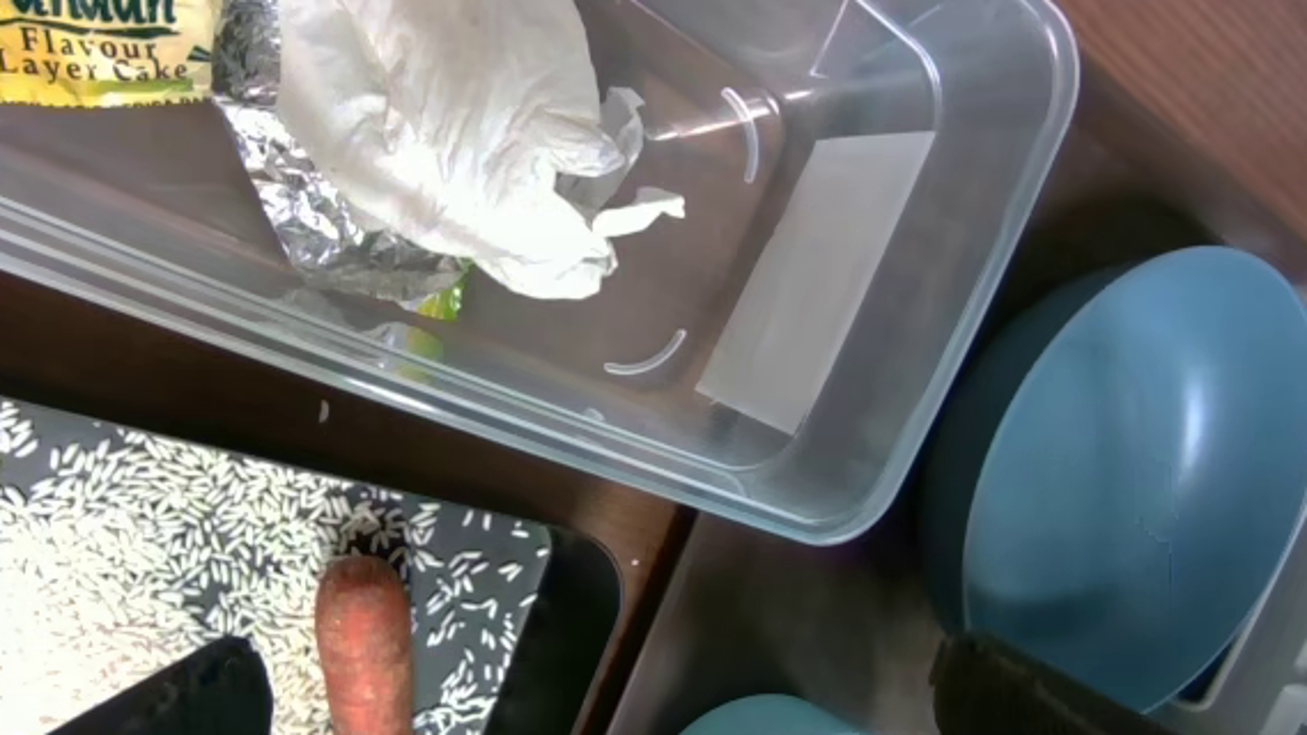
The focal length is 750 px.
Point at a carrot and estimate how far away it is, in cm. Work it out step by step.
Location: (364, 607)
Endpoints: (328, 691), (410, 687)
Apparent size = sqrt((410 - 328)^2 + (691 - 687)^2) = 82 px
Actual size ≈ 2.4 cm
Depth = focal length * actual size / apparent size = 750 * 2.4 / 82 = 22.0 cm
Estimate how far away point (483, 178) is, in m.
0.160
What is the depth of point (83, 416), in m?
0.198
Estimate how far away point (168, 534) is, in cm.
21.2
